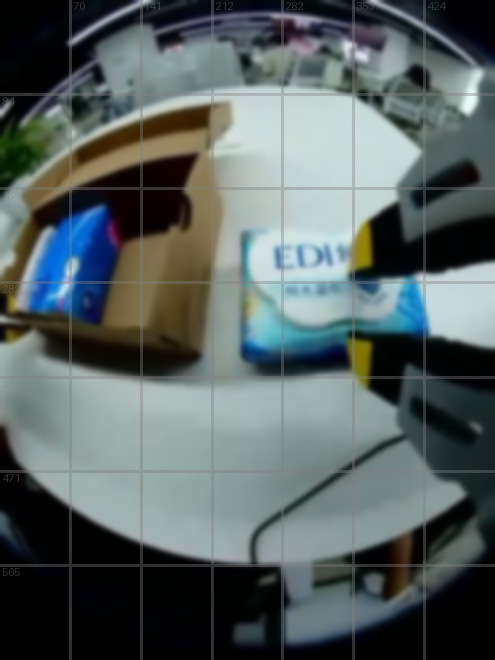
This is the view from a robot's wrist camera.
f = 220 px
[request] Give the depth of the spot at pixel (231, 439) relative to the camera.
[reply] 16.1 centimetres or so.
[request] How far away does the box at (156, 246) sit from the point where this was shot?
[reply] Depth: 22.1 centimetres.
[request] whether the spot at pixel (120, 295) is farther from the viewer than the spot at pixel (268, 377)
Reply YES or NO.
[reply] YES
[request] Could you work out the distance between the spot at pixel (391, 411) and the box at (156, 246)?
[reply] 29.6 centimetres
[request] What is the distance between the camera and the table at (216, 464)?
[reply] That's 15.5 centimetres.
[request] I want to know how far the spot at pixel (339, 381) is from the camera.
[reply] About 17.1 centimetres from the camera.
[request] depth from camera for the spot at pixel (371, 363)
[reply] Depth: 8.5 centimetres.
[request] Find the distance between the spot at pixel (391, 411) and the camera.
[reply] The depth is 15.7 centimetres.
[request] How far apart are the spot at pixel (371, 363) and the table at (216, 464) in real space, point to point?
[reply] Looks like 15.2 centimetres.
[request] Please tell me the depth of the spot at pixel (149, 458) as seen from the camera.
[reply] 15.6 centimetres, roughly.
